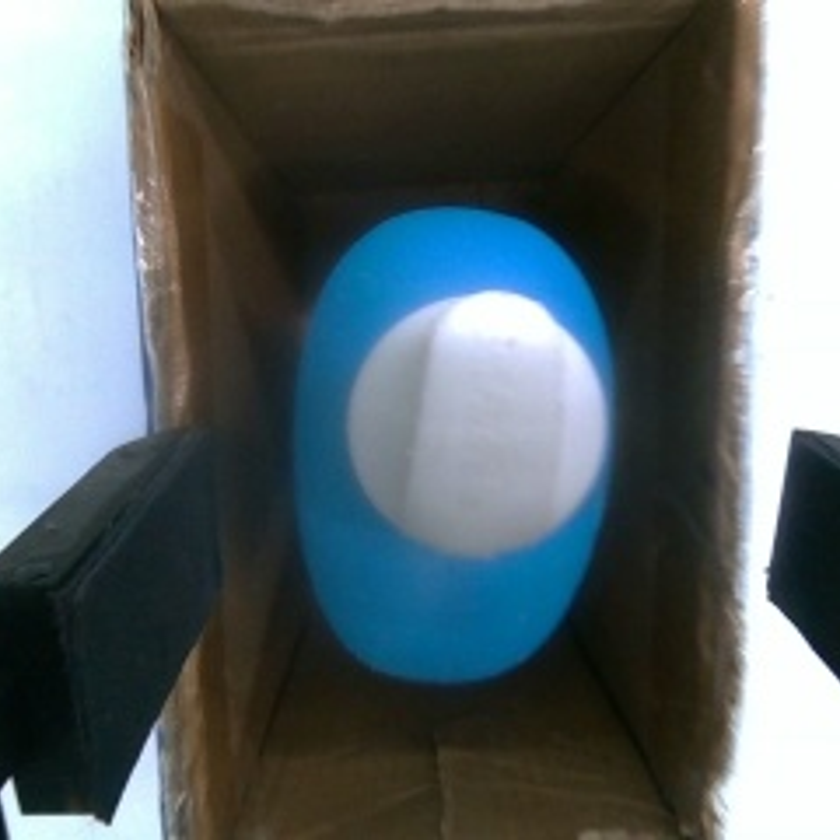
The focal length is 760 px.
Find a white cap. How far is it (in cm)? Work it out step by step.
Position in the image: (477, 393)
Edge pixels: (386, 334), (569, 517)
Apparent size = sqrt((569 - 386)**2 + (517 - 334)**2) = 259 px
Physical size ~ 3.2 cm
Distance = focal length * physical size / apparent size = 760 * 3.2 / 259 = 9.4 cm
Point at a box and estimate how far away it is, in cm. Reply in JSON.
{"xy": [334, 113], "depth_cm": 17.6}
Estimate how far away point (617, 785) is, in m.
0.15
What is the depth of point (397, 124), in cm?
18.8
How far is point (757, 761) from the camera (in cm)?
30.4
